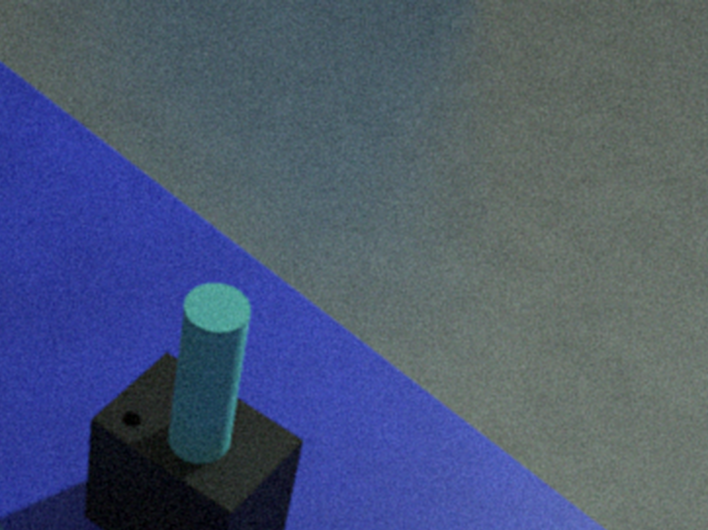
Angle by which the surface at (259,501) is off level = 89°
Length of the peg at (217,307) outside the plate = 6.8 centimetres
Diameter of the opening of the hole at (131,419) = 0.7 centimetres
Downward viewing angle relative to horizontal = 45°
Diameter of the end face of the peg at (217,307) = 2.2 centimetres
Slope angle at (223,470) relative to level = 1°
